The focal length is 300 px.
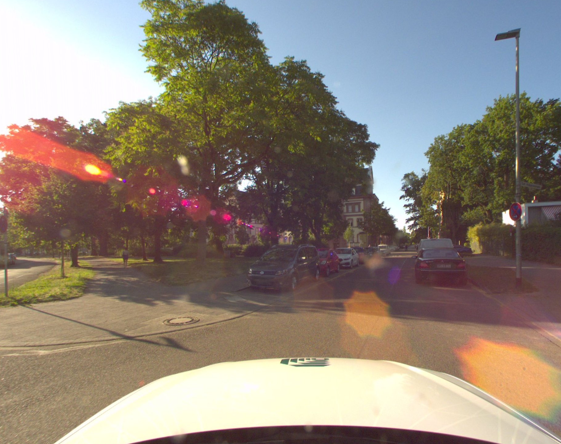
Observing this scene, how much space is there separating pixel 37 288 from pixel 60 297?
4.08m

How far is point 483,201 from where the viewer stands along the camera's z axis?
4627cm

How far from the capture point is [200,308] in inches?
315

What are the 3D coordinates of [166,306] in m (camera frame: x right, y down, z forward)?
(-3.16, 2.35, 8.37)

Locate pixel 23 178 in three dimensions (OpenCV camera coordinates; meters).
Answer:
(-22.85, -3.71, 28.72)

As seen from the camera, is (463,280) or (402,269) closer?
(463,280)

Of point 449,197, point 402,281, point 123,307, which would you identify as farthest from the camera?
point 449,197

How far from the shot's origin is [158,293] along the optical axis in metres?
10.6

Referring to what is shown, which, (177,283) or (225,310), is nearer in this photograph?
(225,310)

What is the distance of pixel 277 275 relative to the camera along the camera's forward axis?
10.2m

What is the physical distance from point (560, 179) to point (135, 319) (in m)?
56.4

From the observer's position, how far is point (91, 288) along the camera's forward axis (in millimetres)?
12636

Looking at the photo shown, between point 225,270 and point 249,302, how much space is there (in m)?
8.86

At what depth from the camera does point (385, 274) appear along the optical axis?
51.3ft

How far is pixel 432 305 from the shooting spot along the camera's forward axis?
705 cm

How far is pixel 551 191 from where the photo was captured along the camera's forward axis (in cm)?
4001

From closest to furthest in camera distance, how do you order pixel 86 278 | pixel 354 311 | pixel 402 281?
pixel 354 311
pixel 402 281
pixel 86 278

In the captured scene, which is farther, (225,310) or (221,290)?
(221,290)

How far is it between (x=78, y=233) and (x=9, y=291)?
5.11 m

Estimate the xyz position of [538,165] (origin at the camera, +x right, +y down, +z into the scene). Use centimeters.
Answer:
(3919, -842, 4326)

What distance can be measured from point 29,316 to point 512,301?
41.2 feet

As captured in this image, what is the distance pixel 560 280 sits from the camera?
34.5 ft

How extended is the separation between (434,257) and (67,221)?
1858 centimetres
